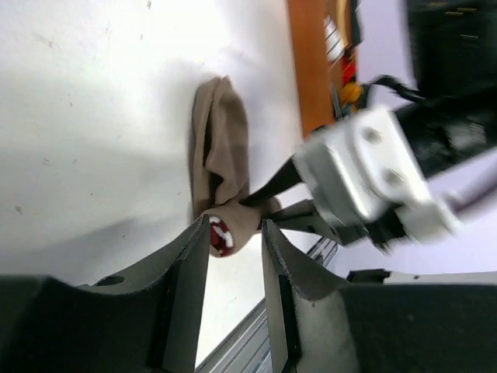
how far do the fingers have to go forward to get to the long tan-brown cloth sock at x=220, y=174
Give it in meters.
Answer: 0.091 m
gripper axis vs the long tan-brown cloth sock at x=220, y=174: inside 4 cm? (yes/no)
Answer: No
